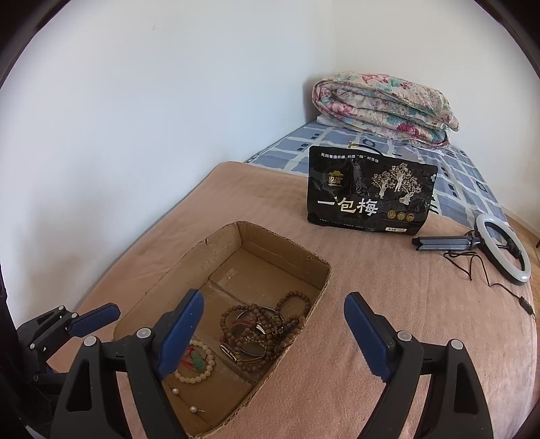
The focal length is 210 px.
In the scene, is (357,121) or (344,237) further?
(357,121)

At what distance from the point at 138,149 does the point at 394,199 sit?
0.509 metres

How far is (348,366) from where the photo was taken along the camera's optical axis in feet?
0.682

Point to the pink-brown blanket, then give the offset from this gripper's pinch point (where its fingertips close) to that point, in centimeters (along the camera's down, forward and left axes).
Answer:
(387, 304), offset (6.7, 13.3, -17.2)

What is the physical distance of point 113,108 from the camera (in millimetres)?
249

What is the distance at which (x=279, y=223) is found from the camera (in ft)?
1.322

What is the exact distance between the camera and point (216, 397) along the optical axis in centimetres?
18.4

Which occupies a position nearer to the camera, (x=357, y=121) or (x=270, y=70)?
(x=270, y=70)

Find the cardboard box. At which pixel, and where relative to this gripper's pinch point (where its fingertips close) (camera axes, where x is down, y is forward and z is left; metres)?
(222,241), offset (-0.025, 0.186, 0.077)

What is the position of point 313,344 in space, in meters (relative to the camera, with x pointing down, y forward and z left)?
(0.141, 0.235, -0.053)

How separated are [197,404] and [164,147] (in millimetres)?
480

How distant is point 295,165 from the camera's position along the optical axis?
1.983 feet

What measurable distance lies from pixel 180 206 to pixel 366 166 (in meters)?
0.405

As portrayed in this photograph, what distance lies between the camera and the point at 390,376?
0.177ft

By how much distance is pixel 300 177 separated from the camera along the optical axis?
51.2 cm

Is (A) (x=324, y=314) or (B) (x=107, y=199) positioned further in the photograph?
(B) (x=107, y=199)

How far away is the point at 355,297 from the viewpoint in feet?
0.343

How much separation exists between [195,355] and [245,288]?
12.1 centimetres

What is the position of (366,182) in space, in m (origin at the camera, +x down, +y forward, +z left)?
(-0.090, 0.323, -0.162)
